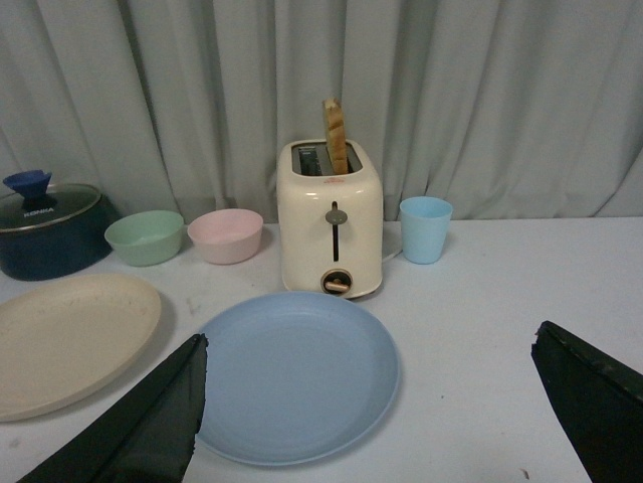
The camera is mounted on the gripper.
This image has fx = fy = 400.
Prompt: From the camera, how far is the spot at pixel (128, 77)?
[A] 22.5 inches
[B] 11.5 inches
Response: A

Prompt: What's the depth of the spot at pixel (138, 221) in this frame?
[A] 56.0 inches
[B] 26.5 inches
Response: B

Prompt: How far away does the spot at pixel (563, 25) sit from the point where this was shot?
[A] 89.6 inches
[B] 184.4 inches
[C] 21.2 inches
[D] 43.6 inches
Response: C

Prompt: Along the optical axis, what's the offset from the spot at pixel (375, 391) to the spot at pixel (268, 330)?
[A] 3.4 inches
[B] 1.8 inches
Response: A

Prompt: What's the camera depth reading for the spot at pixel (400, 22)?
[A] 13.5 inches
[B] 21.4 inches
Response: B

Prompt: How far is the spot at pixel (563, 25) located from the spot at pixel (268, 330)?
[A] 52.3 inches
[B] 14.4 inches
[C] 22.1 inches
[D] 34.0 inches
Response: C

